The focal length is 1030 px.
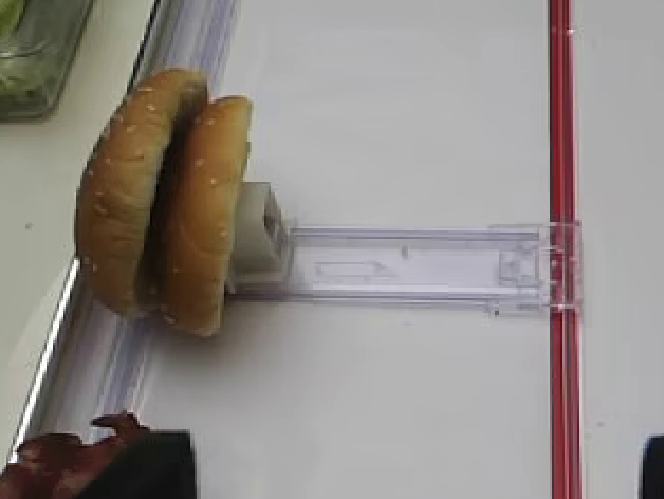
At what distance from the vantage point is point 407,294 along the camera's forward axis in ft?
1.313

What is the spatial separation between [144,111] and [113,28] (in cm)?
17.6

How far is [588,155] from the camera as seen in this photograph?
1.404 feet

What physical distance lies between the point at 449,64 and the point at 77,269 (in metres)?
0.189

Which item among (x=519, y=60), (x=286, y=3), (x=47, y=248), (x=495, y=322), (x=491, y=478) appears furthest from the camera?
(x=286, y=3)

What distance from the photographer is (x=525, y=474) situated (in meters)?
0.352

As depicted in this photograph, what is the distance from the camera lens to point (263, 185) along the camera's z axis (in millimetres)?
386

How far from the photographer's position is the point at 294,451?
369 mm

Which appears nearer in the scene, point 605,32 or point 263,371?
point 263,371

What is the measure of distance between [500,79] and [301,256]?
126 millimetres

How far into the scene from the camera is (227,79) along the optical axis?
0.481 m

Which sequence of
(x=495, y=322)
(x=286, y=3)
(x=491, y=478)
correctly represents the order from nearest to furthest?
(x=491, y=478) < (x=495, y=322) < (x=286, y=3)

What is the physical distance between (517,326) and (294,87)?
0.161 metres

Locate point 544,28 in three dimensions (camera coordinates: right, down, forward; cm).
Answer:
(9.9, -10.3, 47.4)

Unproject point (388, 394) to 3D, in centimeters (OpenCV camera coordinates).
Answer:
(2.1, 5.3, 37.7)

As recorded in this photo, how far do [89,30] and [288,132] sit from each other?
0.402 ft

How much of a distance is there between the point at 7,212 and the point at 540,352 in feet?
0.757

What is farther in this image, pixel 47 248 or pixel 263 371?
pixel 47 248

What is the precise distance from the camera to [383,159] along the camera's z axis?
1.448 feet

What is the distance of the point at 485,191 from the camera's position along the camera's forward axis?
1.392ft

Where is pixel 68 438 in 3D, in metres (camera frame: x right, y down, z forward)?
(-0.081, 0.058, 0.331)

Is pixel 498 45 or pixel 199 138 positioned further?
pixel 498 45

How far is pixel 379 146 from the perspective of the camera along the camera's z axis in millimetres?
446
